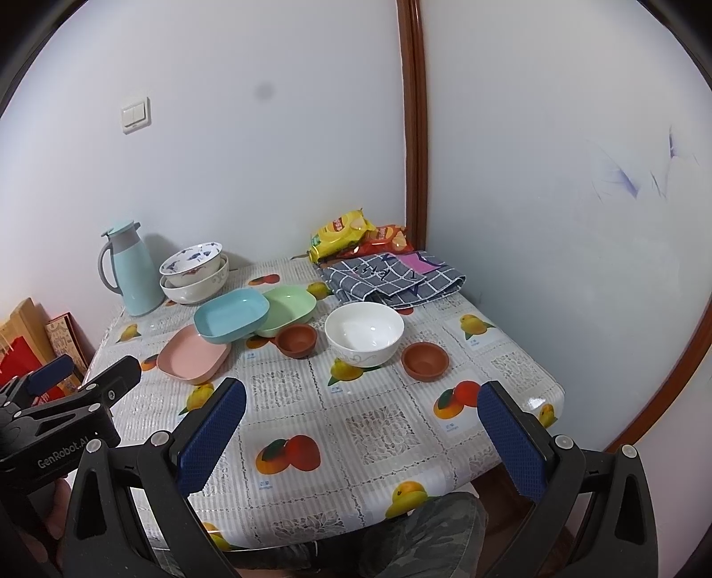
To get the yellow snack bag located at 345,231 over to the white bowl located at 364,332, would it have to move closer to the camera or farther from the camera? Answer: closer
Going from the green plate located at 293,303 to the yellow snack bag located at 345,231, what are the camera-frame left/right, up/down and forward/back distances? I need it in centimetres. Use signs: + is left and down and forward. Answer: [-10.4, -18.2, 10.6]
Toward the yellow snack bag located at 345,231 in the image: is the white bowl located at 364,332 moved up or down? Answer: up
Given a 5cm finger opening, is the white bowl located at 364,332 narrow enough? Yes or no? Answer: no
